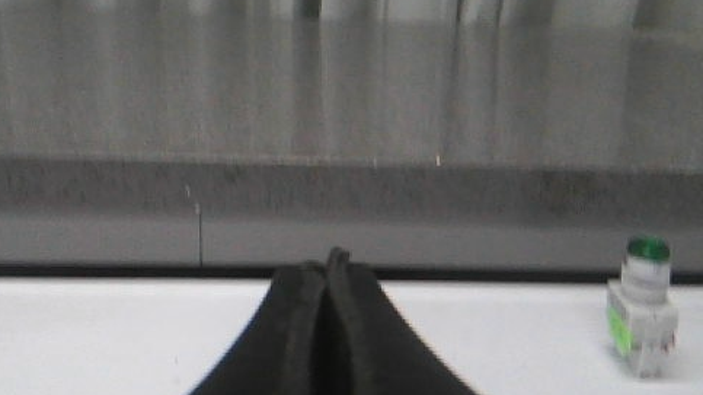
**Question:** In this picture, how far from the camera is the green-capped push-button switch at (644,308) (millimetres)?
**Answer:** approximately 436 millimetres

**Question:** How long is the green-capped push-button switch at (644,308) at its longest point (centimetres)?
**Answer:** approximately 8.9 centimetres

